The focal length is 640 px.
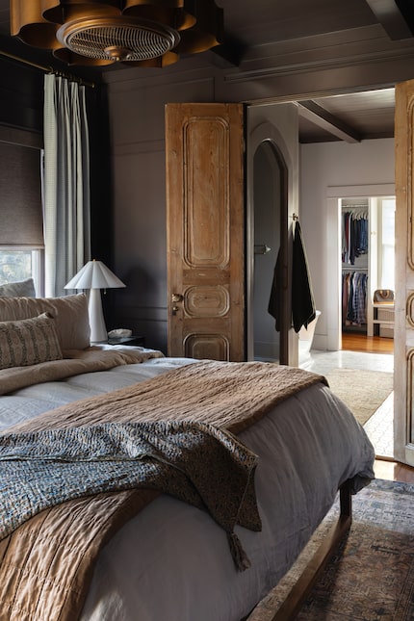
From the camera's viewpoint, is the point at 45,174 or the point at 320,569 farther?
the point at 45,174

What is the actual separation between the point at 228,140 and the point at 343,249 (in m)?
5.96

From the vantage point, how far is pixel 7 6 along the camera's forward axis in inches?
149

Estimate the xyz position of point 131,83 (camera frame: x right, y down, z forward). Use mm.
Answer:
(-598, -1798, 5051)

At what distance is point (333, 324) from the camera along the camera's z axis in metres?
8.61

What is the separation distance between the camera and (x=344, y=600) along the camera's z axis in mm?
2521

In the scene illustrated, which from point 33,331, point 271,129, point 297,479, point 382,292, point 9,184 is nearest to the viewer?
point 297,479

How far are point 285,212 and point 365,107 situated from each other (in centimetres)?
165

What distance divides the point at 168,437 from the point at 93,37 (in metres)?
1.48

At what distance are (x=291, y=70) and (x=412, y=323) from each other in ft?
6.26

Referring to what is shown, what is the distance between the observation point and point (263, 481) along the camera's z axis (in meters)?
2.12

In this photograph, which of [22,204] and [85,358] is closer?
[85,358]

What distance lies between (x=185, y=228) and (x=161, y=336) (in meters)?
0.97

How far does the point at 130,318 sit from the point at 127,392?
8.74 ft

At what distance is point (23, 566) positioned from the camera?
146 cm

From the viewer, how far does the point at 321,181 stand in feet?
27.7

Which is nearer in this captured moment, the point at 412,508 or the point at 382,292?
the point at 412,508

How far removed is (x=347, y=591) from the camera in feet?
8.46

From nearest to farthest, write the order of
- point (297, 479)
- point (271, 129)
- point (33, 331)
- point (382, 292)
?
1. point (297, 479)
2. point (33, 331)
3. point (271, 129)
4. point (382, 292)

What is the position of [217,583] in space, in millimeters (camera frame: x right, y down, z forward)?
(26, 704, 1644)

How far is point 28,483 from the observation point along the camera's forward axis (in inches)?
64.1

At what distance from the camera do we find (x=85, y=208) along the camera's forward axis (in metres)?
4.96

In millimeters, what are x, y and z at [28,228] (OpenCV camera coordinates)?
(-1293, -592, 4621)
